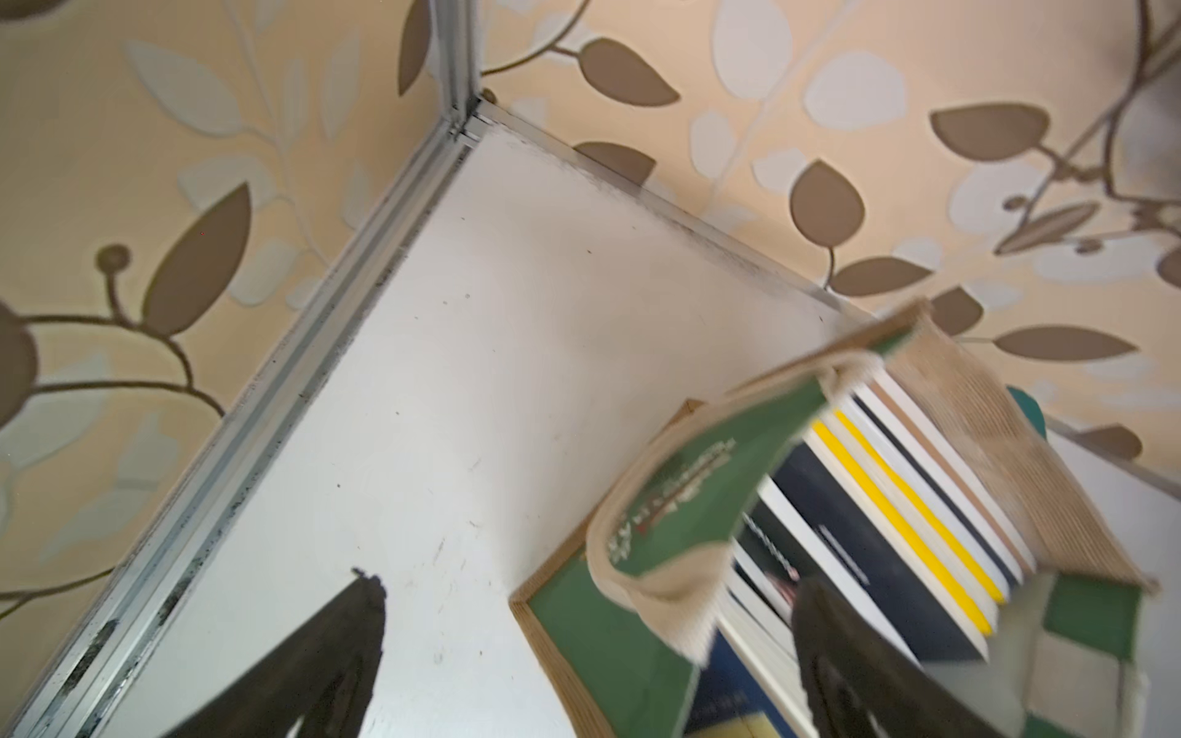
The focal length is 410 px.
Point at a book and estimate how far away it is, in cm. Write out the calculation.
Location: (916, 606)
Edge pixels: (859, 577), (902, 541)
Span in the image = sqrt((902 - 859)^2 + (577 - 541)^2) = 56 px
Actual span ≈ 3.0 cm
Depth = focal length * actual span / span in the image = 410 * 3.0 / 56 = 22.0 cm
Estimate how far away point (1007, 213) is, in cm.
39.7
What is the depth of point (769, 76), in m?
0.375
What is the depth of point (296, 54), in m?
0.276
